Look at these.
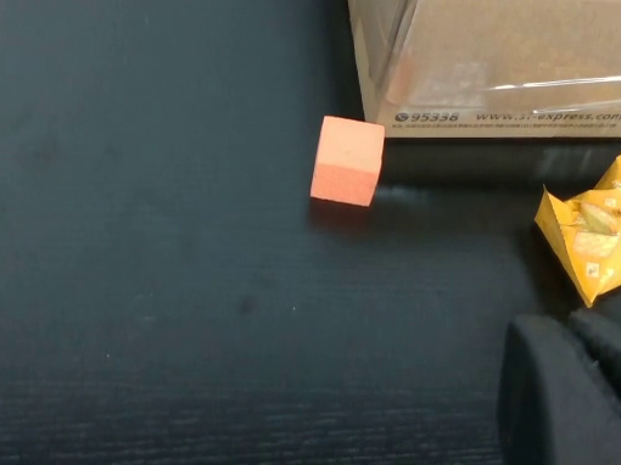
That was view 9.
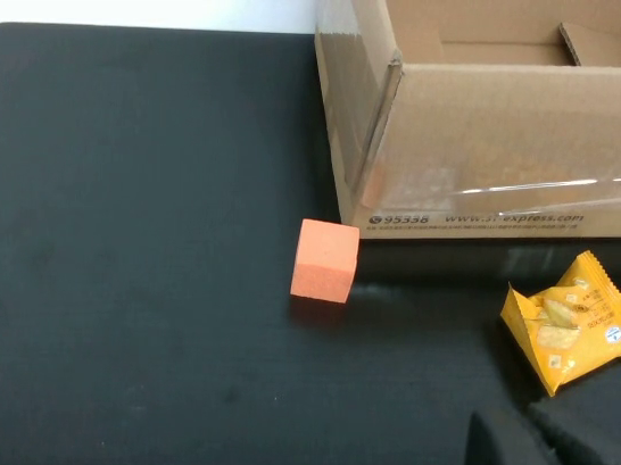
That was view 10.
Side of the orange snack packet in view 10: right.
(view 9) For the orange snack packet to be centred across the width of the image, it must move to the left.
